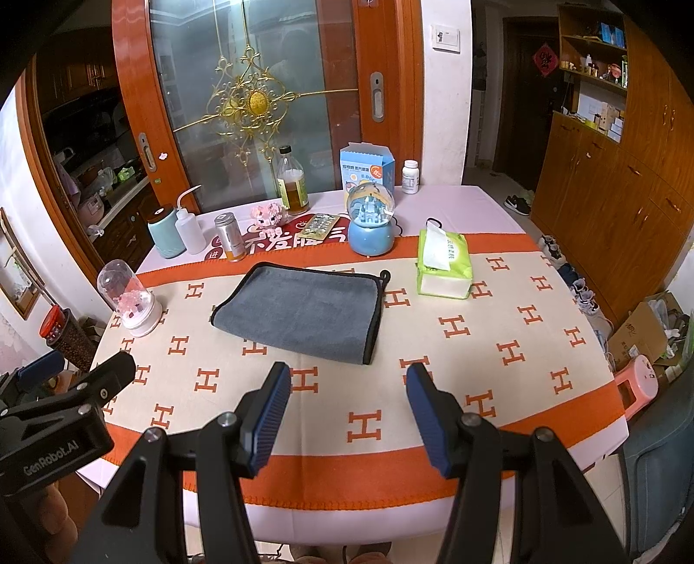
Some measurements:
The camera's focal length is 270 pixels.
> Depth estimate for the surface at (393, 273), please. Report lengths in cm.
I'd estimate 53.3 cm.
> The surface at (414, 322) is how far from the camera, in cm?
About 44.7 cm from the camera.
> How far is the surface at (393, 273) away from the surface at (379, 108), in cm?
52.8 cm
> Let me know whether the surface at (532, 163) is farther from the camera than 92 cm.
yes
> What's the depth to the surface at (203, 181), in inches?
30.3 in from the camera.
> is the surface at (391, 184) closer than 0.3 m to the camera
no
